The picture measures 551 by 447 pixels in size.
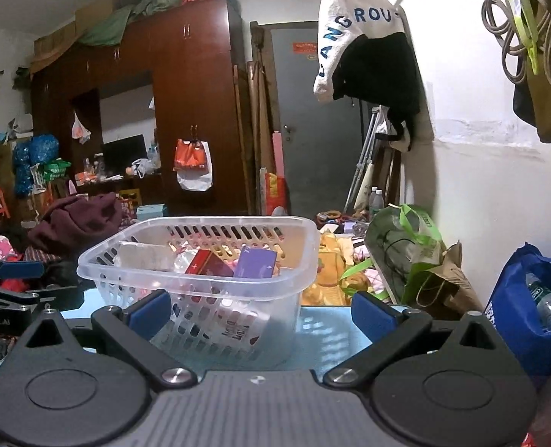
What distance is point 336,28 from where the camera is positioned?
933mm

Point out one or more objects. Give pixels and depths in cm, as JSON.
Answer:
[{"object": "green bag", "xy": [405, 249], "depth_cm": 95.6}]

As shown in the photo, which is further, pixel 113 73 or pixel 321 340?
pixel 113 73

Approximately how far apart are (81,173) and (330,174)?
266.2 centimetres

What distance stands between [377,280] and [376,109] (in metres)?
1.250

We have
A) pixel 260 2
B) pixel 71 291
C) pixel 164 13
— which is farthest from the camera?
pixel 260 2

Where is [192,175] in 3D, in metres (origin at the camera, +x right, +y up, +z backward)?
(-0.718, 0.419, -2.368)

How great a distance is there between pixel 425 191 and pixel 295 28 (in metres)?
2.134

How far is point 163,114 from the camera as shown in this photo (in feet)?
7.467

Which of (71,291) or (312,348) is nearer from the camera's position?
(71,291)

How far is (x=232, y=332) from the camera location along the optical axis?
0.277 metres

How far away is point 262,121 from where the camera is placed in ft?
8.363

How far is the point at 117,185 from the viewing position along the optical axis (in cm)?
255.7

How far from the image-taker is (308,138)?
8.348 feet

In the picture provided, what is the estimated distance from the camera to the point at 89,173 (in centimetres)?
261.2

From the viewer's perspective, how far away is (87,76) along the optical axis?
2191mm

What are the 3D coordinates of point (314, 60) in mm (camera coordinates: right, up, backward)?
(377, 1508, -2293)

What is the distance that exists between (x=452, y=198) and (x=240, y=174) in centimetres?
179.8
